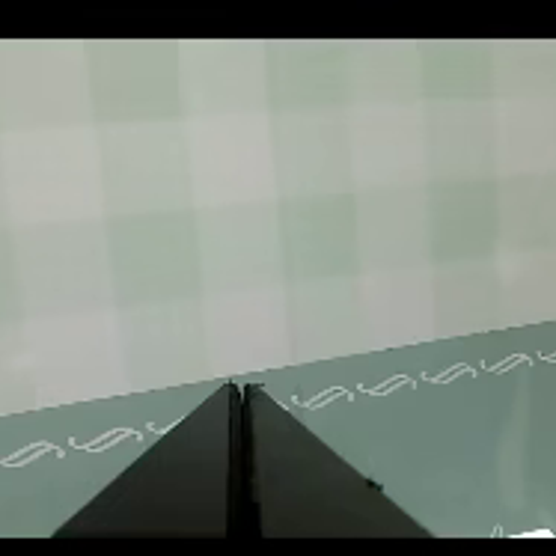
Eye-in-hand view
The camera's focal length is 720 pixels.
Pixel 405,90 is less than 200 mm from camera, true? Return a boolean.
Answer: false
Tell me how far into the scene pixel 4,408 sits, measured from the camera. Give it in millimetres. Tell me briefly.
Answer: I'd say 299 mm.
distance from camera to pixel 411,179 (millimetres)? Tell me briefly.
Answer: Approximately 352 mm.
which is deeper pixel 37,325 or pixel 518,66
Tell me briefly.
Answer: Farther: pixel 518,66
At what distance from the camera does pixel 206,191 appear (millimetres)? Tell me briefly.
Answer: Maybe 319 mm.
